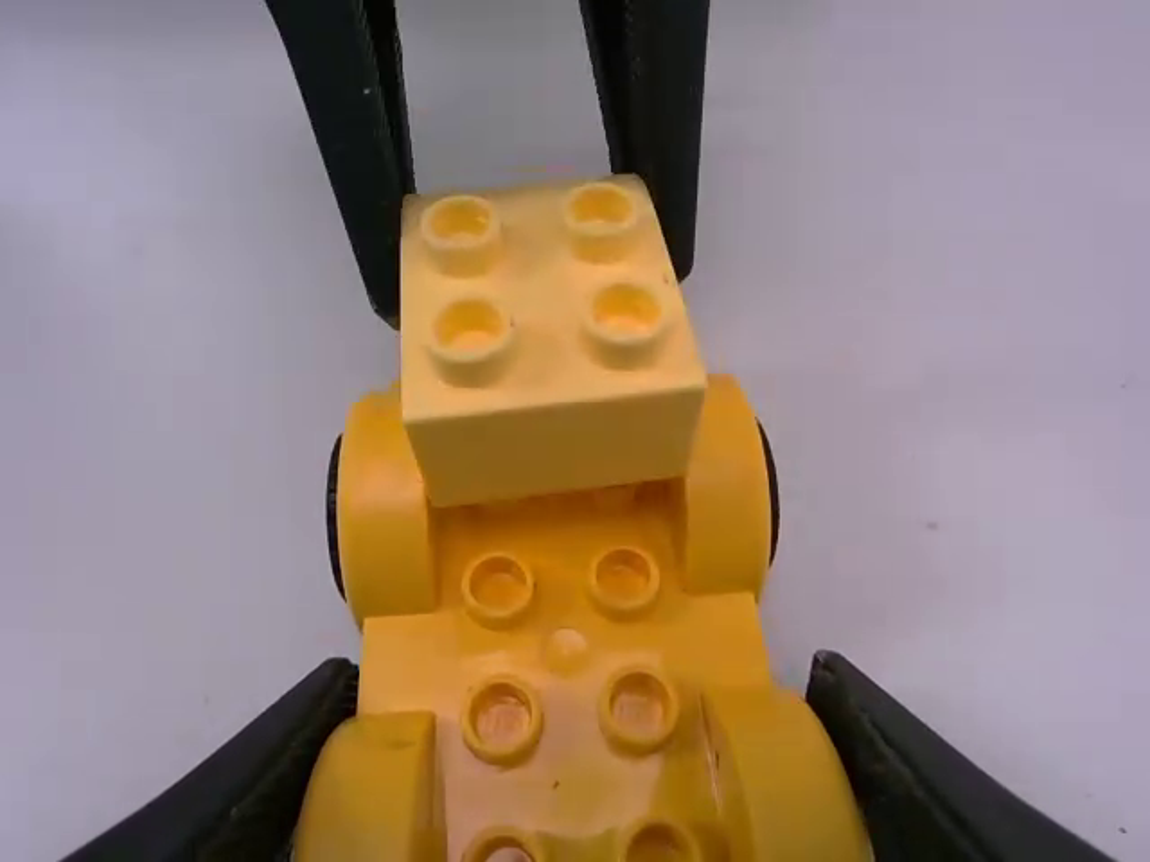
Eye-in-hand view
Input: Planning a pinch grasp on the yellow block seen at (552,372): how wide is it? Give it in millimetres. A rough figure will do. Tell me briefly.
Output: Close to 31 mm.
